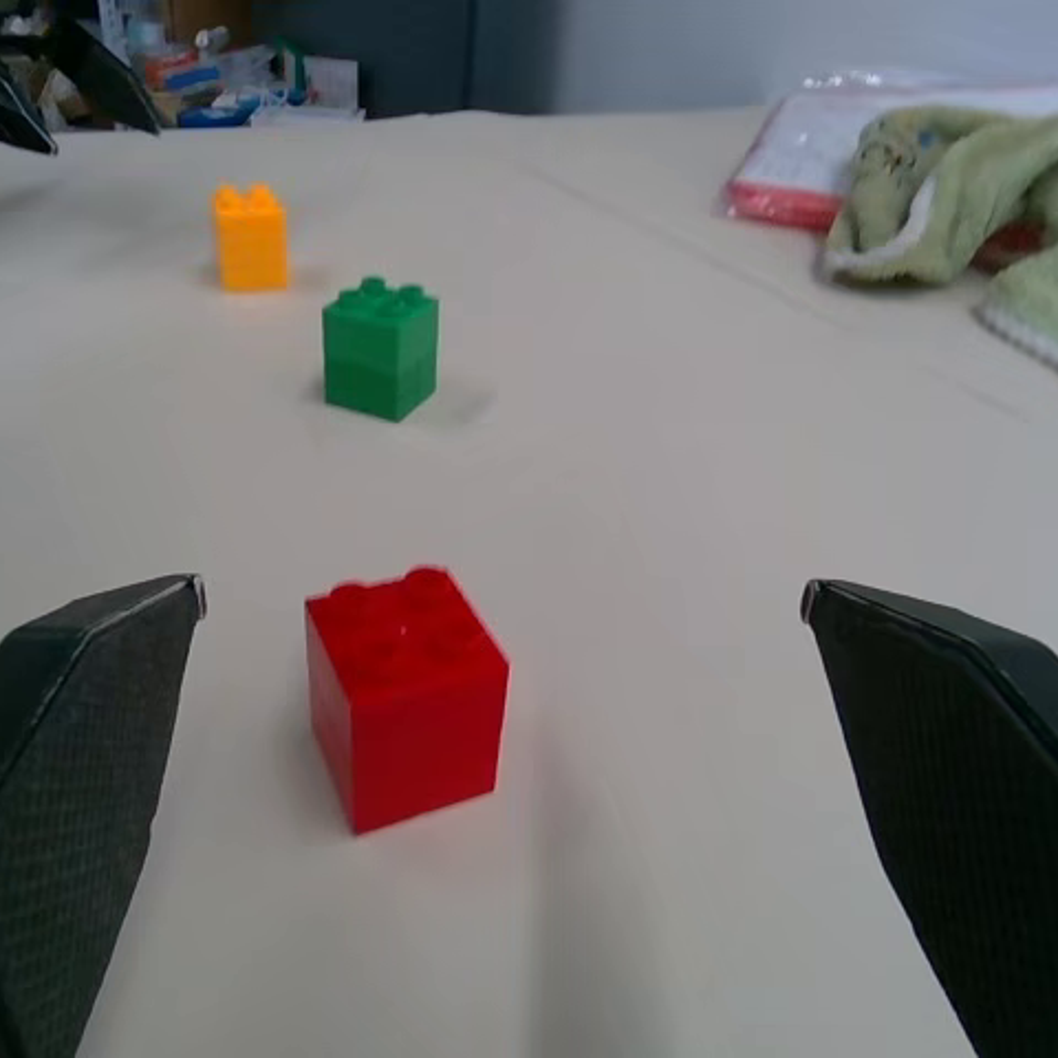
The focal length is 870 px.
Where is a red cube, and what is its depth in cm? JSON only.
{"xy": [404, 695], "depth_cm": 15.1}
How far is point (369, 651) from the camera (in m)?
0.158
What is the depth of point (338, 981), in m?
0.146
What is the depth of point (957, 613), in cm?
8.0
